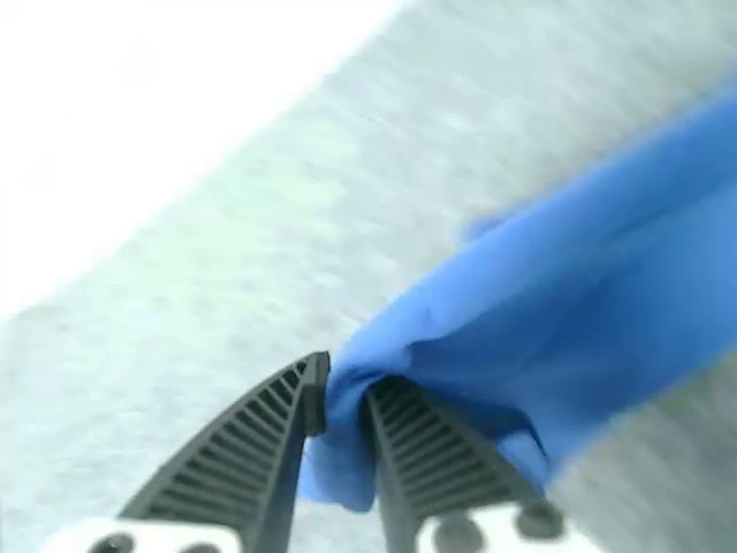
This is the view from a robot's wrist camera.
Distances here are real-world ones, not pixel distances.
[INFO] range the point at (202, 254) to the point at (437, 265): 9 inches
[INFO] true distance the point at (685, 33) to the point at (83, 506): 23 inches
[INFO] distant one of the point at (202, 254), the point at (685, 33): the point at (202, 254)
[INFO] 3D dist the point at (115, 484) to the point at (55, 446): 4 inches
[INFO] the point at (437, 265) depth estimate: 15 inches
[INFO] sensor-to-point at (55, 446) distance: 19 inches
